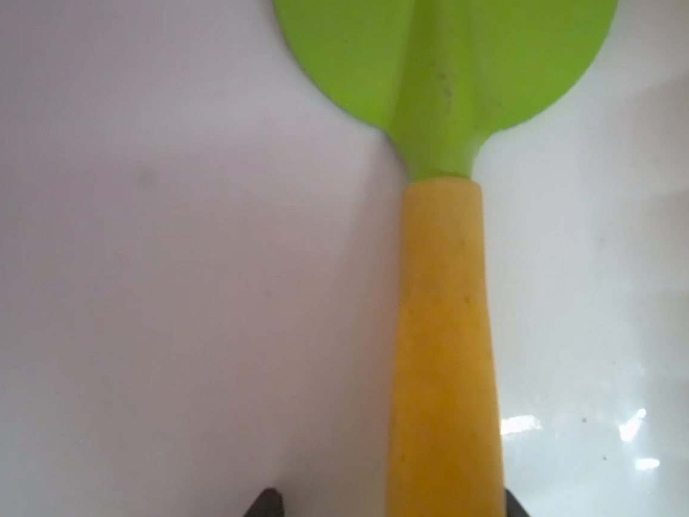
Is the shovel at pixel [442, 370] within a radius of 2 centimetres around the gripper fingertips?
No.
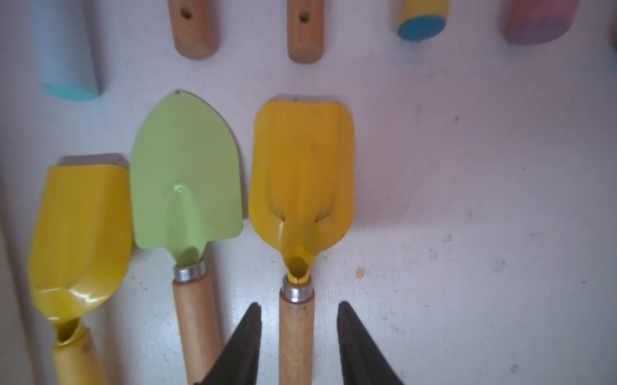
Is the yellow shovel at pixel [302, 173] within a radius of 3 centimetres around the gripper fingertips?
No.
